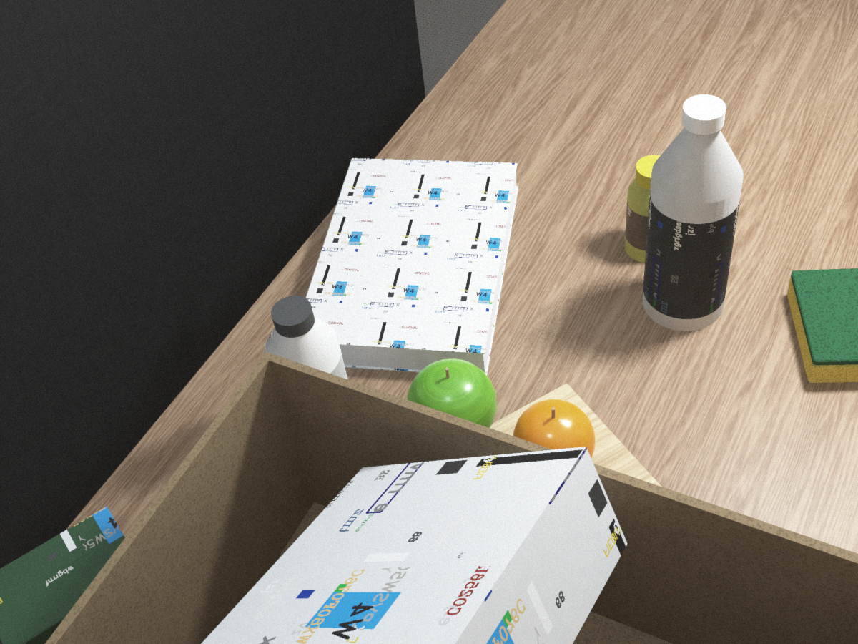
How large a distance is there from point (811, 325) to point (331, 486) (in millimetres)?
399

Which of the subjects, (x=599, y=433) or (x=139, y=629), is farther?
(x=599, y=433)

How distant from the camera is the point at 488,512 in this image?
551 millimetres

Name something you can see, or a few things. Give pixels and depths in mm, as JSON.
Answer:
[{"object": "bottle", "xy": [692, 221], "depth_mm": 807}]

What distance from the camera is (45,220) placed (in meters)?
1.056

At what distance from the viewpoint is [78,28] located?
1.021m

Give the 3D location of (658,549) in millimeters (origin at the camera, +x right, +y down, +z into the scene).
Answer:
(137, 135, 637)

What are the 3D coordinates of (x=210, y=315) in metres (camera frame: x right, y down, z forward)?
(-0.277, -0.008, 1.359)

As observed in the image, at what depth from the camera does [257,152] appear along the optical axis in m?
1.344

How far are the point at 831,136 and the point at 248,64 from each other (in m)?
0.661

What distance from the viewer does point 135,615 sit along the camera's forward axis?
2.078ft

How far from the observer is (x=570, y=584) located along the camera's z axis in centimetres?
53.9

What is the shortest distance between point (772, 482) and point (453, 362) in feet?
0.827

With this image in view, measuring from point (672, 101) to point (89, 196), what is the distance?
1.995 ft

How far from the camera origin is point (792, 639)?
63.9cm

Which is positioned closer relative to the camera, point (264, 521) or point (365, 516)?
point (365, 516)

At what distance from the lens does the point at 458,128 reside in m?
1.112

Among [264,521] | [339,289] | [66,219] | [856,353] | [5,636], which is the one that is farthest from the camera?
[66,219]
